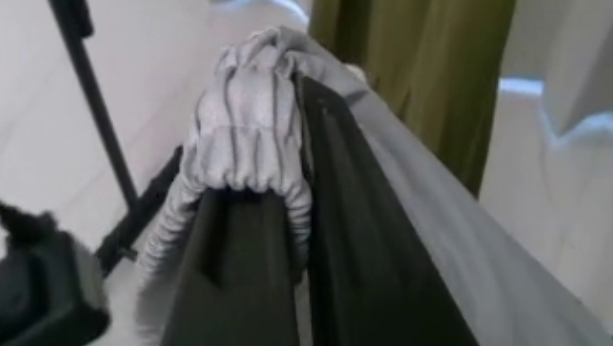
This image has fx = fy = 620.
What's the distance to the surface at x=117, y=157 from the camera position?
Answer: The depth is 97.8 centimetres.
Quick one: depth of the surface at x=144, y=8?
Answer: About 149.2 centimetres.
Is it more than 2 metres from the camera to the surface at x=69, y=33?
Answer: no
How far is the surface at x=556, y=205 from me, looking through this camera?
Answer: 117.5 centimetres or so.
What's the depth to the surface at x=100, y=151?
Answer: Depth: 122.9 centimetres.
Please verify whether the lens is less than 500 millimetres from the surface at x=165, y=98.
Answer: no
